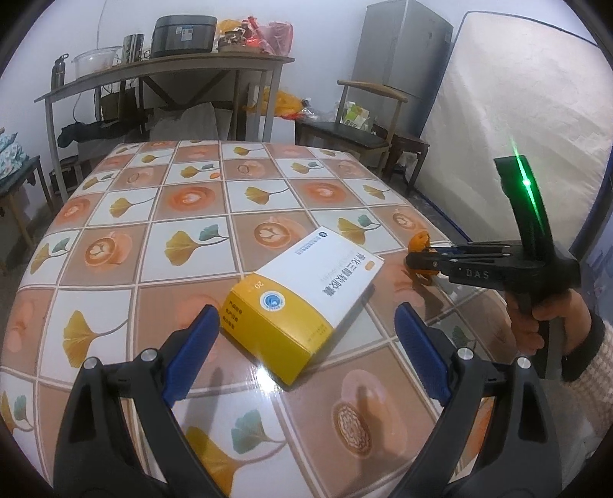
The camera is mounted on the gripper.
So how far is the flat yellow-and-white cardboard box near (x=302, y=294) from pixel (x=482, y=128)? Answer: Best guess: 1734 mm.
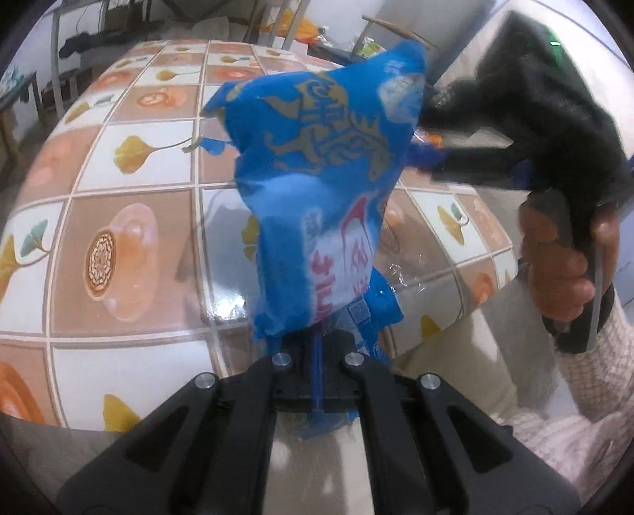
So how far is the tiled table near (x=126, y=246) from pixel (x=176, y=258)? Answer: Best guess: 32 mm.
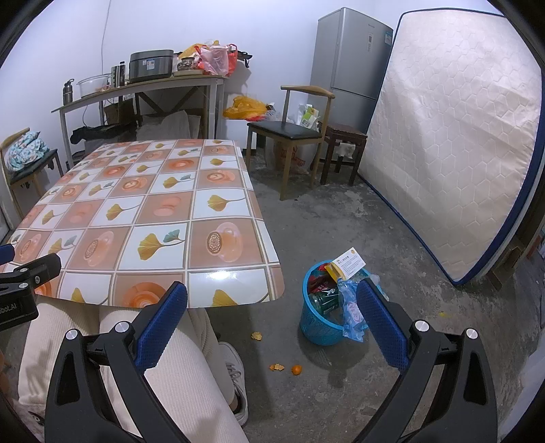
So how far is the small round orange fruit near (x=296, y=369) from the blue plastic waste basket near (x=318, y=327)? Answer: Best guess: 173 mm.
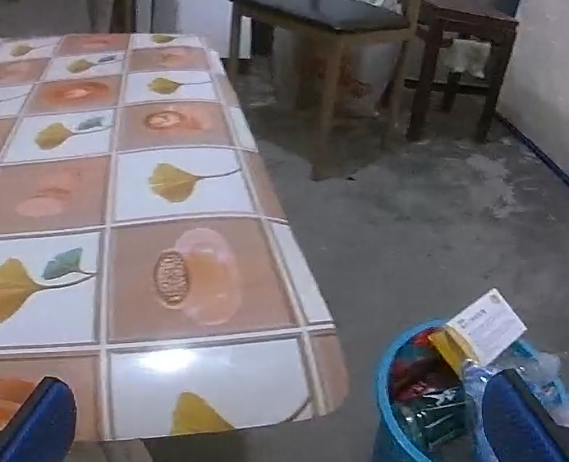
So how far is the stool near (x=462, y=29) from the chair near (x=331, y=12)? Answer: Best guess: 440 mm.
